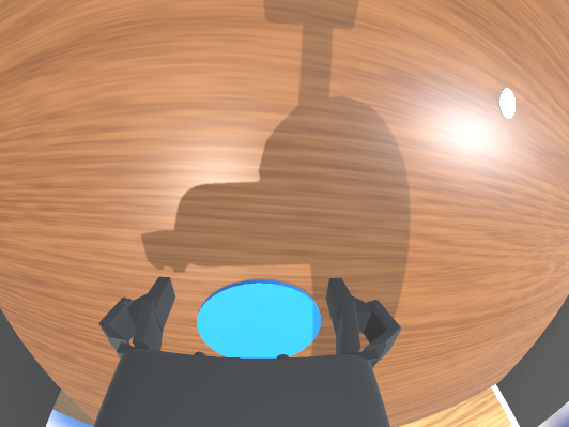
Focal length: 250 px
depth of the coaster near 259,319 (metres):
0.184
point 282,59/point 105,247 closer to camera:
point 282,59
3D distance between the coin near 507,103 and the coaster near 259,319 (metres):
0.272
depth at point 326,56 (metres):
0.119
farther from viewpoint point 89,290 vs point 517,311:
point 517,311
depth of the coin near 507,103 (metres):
0.134
